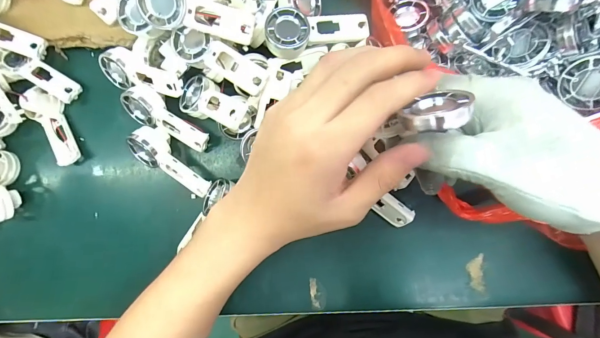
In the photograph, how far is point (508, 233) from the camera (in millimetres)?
274

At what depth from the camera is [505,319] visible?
1.467ft

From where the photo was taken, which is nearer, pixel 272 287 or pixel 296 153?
pixel 296 153

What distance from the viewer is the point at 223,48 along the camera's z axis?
256 millimetres

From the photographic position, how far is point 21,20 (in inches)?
13.05

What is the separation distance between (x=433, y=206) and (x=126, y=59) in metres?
0.324

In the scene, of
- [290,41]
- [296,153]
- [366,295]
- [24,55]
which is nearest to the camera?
[296,153]

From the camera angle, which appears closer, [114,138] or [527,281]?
[527,281]

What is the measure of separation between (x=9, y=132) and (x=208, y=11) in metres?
0.279

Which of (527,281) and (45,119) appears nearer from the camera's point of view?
(527,281)

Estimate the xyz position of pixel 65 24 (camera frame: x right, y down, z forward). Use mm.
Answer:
(-254, -157, 323)

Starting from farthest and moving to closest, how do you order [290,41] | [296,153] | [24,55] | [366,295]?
[24,55], [366,295], [290,41], [296,153]

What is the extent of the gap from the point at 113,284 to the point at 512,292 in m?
0.395

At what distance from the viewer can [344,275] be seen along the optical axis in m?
0.291

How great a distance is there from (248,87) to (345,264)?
0.186 meters

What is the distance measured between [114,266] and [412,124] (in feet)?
1.101

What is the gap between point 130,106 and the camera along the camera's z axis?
30.2cm

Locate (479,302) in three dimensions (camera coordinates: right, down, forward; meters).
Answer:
(0.163, 0.121, 0.276)

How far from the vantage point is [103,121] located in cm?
33.5

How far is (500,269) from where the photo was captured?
276 millimetres

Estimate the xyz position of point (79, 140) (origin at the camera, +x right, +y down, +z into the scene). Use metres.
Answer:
(-0.246, -0.032, 0.334)

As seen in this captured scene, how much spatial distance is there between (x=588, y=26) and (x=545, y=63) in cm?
3.6

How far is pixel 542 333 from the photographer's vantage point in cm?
55.4
